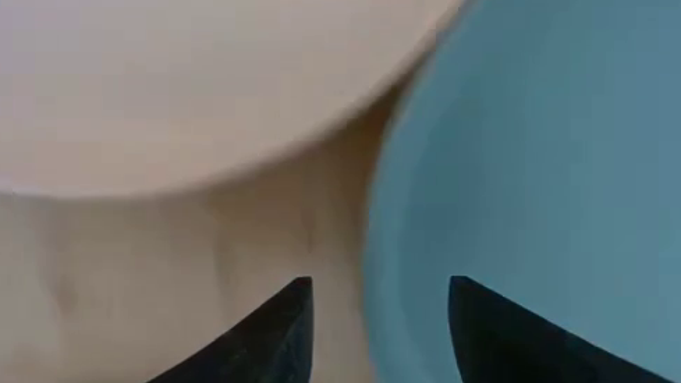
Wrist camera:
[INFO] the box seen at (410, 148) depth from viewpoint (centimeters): not in view
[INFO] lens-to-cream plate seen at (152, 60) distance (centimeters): 10.3
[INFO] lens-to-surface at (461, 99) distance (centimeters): 11.2
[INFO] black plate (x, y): not in view
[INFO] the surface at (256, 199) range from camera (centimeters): 11.4
